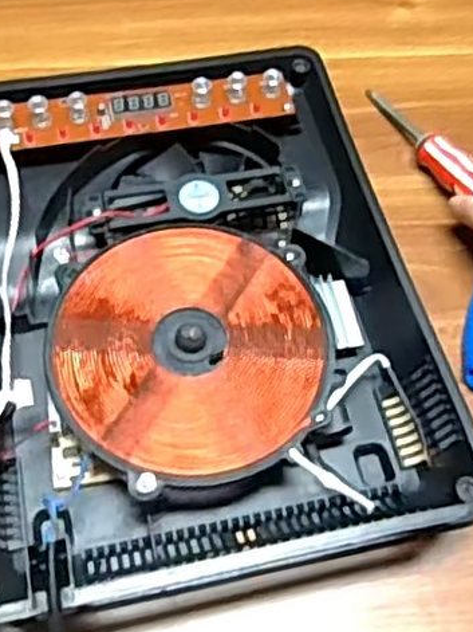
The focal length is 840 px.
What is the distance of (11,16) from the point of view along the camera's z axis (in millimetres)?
678

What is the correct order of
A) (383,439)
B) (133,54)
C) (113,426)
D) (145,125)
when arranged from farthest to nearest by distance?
(133,54) → (145,125) → (383,439) → (113,426)

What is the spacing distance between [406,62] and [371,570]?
40.6 cm

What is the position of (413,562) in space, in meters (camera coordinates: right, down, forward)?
(0.096, 0.132, 0.481)

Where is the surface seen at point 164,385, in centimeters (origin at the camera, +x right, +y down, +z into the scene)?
(-3.9, 3.7, 46.4)

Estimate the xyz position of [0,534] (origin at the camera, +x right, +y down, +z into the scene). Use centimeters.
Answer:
(-12.2, 11.2, 44.9)

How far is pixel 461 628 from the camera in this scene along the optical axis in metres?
0.469

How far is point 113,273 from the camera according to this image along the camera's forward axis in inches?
19.45

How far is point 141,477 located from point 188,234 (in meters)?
0.151

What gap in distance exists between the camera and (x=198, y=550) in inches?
18.56

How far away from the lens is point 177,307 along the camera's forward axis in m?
0.487

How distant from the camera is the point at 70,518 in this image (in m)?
0.463

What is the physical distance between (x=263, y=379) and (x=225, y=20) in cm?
34.7

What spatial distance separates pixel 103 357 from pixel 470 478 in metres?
0.204

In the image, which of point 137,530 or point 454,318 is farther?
point 454,318

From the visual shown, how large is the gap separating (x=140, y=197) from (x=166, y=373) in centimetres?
13.2

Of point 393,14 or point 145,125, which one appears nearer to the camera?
point 145,125

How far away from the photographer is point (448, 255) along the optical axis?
586 millimetres

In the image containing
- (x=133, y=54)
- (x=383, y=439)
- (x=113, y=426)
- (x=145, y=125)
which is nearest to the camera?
(x=113, y=426)

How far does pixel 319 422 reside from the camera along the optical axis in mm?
467

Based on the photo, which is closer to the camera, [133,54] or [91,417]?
[91,417]

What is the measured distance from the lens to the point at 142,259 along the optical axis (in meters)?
0.501

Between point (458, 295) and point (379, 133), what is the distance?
148 millimetres
